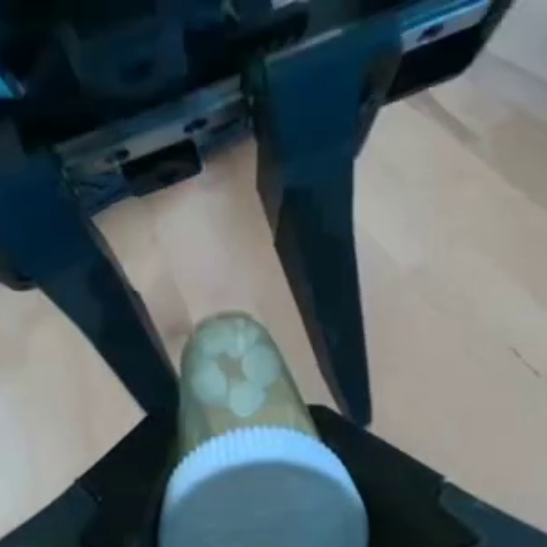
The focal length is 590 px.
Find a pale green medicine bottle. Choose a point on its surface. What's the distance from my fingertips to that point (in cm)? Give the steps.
Where the fingertips would meet: pixel (249, 425), depth: about 10.9 cm
Pale green medicine bottle: pixel (233, 393), depth: about 9.4 cm
Forward = object depth - fingertip depth = 9.4 - 10.9 = -1.5 cm
Right of the fingertips: about -0.4 cm
Down from the fingertips: about -0.8 cm
Straight-line distance = sqrt(forward^2 + right^2 + down^2) = sqrt((-1.5)^2 + (-0.4)^2 + (-0.8)^2) = 1.7 cm
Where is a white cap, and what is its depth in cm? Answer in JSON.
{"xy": [264, 524], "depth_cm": 7.3}
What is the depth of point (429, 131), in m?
0.46
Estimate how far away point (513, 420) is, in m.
0.30
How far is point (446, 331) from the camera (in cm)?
34.8
